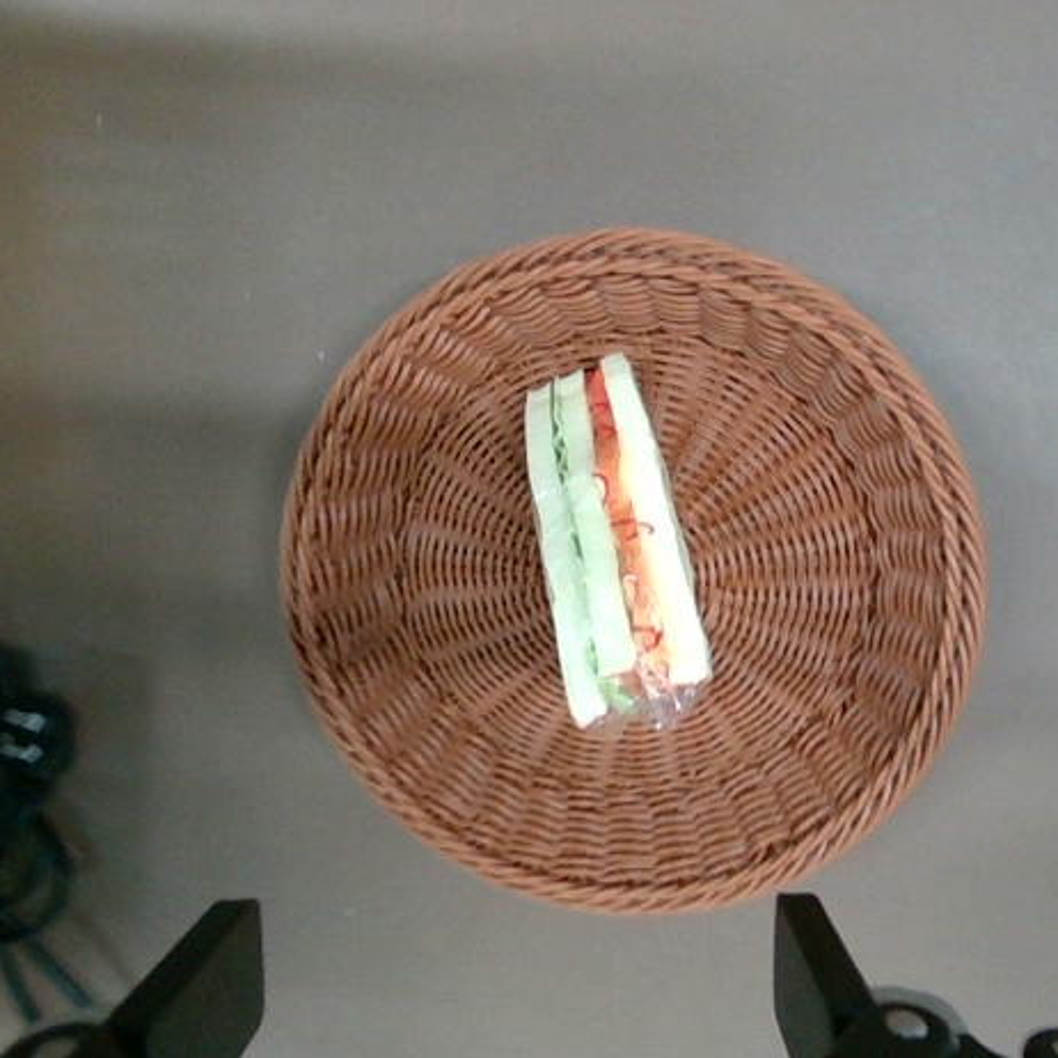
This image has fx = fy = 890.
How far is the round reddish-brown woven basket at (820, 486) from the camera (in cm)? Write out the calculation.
Physical size ≈ 28.7 cm
Edges: (301, 460), (966, 682)
Size in pixels = √((966 - 301)² + (682 - 460)²) = 701 px
Distance = focal length · physical size / size in pixels = 890 · 28.7 / 701 = 36.4 cm
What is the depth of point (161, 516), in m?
0.427
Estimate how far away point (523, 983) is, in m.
0.474
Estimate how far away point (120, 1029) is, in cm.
10.2
